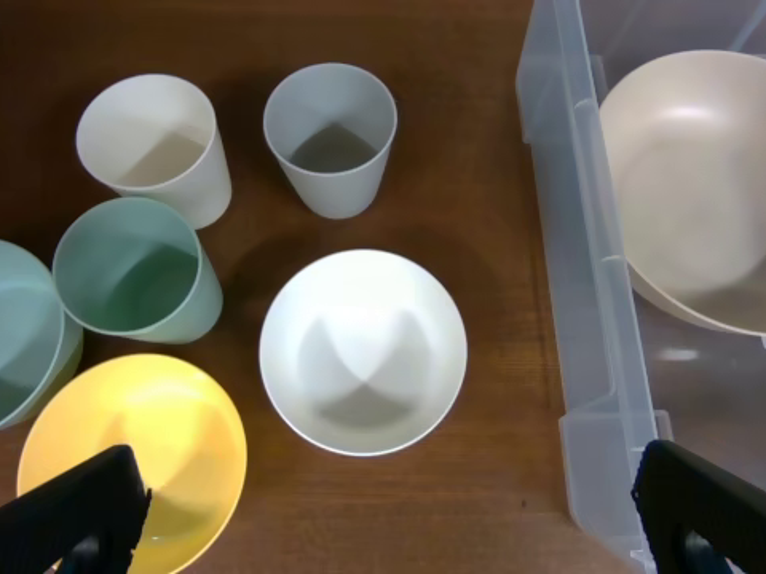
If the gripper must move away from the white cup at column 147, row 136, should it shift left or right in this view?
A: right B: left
A: right

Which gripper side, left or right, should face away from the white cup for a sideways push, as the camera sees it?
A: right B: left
A: right

